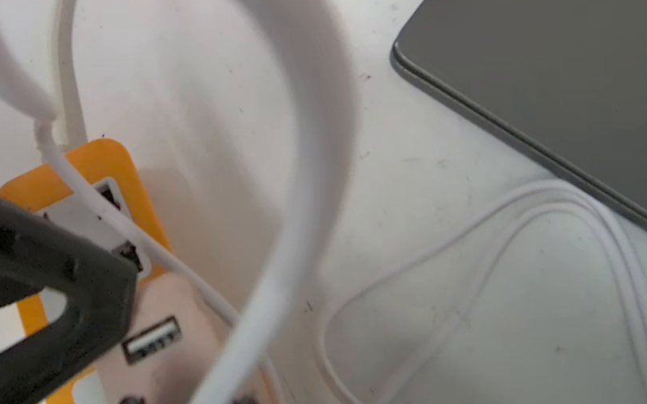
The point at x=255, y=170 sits 21cm from the camera.
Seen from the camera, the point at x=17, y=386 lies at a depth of 9cm.
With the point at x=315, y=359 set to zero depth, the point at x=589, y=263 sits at 3cm.
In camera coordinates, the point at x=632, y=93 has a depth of 23cm.
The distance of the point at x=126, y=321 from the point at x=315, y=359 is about 9cm.
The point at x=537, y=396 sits 20cm from the camera.
